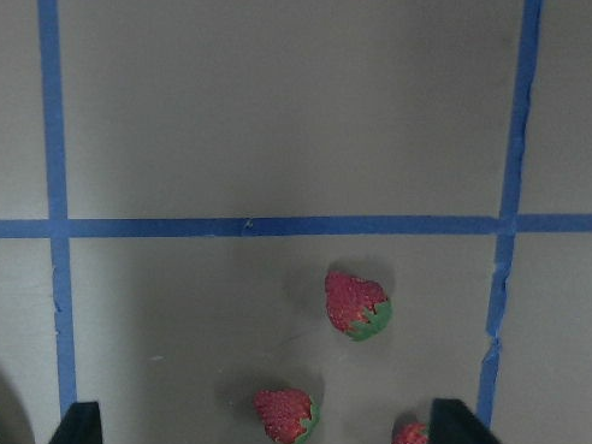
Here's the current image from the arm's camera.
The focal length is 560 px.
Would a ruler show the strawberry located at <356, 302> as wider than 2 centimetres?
yes

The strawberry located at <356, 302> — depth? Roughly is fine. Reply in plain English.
In this image, the depth of the strawberry located at <356, 302> is roughly 0.28 metres.

